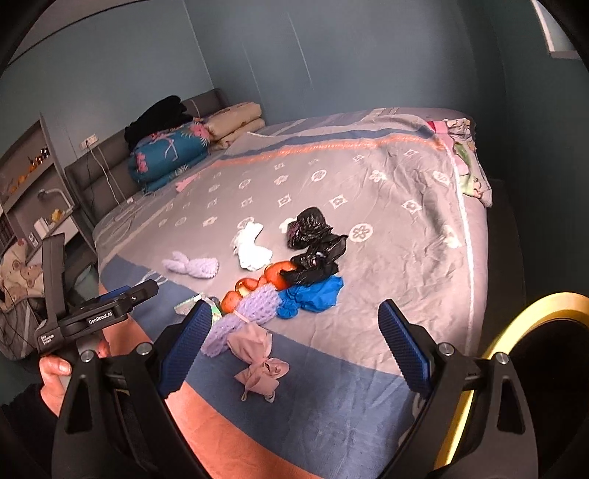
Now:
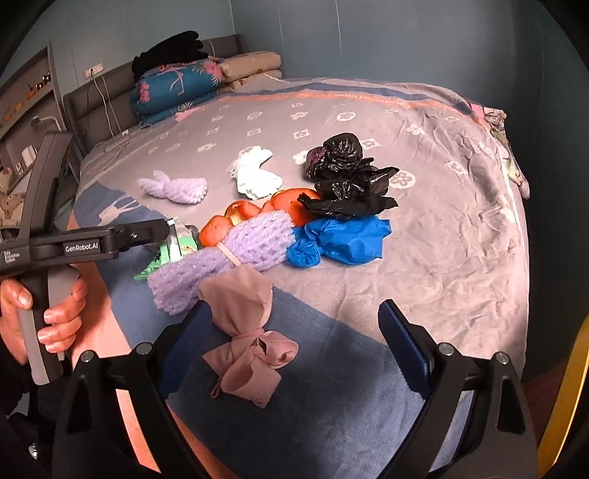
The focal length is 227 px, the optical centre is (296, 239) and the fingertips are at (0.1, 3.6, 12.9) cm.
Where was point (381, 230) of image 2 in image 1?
[335, 286]
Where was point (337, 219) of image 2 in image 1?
[304, 285]
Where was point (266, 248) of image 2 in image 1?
[263, 310]
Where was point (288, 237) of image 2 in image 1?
[276, 301]
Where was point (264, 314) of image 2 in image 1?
[267, 349]
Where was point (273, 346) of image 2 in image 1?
[273, 365]
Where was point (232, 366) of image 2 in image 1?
[249, 378]
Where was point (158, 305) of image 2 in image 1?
[203, 352]
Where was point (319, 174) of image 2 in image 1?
[297, 244]
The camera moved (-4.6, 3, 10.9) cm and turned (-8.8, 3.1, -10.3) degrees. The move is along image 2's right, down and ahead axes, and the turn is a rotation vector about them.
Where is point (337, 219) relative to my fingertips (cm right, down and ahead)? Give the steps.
Same point in image 1: (304, 285)
Lens distortion: small
Corrected for the turn = (304, 285) rotated by (8.8, -3.1, 10.3) degrees = (287, 249)
Disparity in x = 287 − 337 = -50 px
Pixels from centre = 287 − 296 = -9 px
Depth = (focal length × move right − pixels from centre × move ahead) / disparity = (227 × (-4.6) − (-9) × 10.9) / (-50) = (-1044.2 − (-98.1)) / (-50) = -946.1 / (-50) = 18.9 cm
Right of the camera = (x − centre x) × depth / focal length = (337 − 296) × 18.9 / 227 = 3.4 cm
Down from the camera = (y − centre y) × depth / focal length = (219 − 239) × 18.9 / 227 = -1.7 cm
Offset = (right, down, depth) − fingertips = (3.4, -1.7, 18.9) − (0.1, 3.6, 12.9) = (3.3, -5.3, 6.0) cm
Between the fingers? no
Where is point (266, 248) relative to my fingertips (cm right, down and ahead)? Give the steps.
Same point in image 1: (263, 310)
Lens distortion: too large to triangulate
Depth ≈ 17.8 cm
Right of the camera = (x − centre x) × depth / focal length = (266 − 296) × 17.8 / 227 = -2.4 cm
Down from the camera = (y − centre y) × depth / focal length = (248 − 239) × 17.8 / 227 = 0.7 cm
Offset = (right, down, depth) − fingertips = (-2.4, 0.7, 17.8) − (0.1, 3.6, 12.9) = (-2.5, -2.9, 4.9) cm
Between the fingers? no
